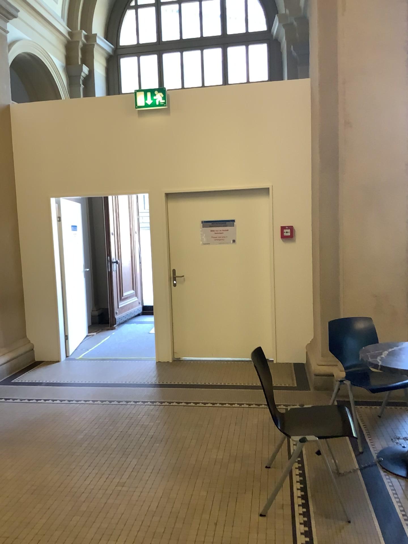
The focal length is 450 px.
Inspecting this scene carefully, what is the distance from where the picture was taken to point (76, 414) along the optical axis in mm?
3871

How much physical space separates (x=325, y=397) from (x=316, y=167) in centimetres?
211

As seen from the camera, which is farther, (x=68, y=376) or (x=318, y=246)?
(x=68, y=376)

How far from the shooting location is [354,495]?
101 inches

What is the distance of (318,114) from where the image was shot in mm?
4203

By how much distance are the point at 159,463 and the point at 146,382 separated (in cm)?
161

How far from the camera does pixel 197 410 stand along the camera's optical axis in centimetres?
390

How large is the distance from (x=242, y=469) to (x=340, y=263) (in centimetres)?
209

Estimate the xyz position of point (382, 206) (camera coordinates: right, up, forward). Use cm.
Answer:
(155, 52, 392)

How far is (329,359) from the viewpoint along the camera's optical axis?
4.23 meters

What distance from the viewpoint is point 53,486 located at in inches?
109

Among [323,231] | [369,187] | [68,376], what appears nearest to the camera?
[369,187]

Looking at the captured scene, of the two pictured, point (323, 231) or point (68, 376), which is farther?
point (68, 376)

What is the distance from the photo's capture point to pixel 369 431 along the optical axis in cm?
333

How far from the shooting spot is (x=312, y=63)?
13.9 ft

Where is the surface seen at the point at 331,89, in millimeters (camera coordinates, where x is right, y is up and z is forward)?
(1146, 1577, 4043)

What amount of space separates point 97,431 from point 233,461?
1.15 meters

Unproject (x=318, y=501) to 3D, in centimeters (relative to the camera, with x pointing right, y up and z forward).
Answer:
(65, -132, 254)

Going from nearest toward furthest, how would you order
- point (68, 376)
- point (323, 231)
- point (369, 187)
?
point (369, 187) < point (323, 231) < point (68, 376)

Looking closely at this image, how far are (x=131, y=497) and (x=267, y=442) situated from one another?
1.10 meters

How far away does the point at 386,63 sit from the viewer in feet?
12.5

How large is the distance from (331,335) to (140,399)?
71.8 inches
